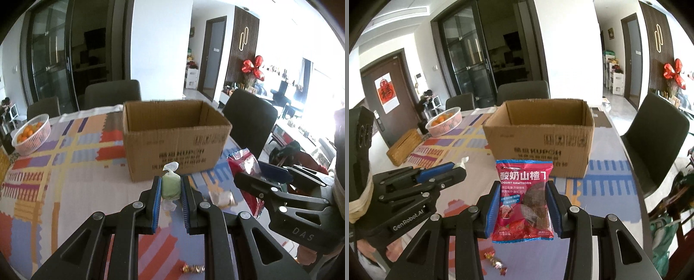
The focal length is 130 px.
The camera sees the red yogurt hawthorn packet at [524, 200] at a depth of 0.11 m.
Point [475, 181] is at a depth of 0.36 m.
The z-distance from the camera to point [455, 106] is 0.97 m.
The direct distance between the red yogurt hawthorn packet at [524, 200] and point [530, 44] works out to 1.64 m.
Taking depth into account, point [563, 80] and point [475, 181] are 1.32 m apart.
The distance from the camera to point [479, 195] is 0.32 m.
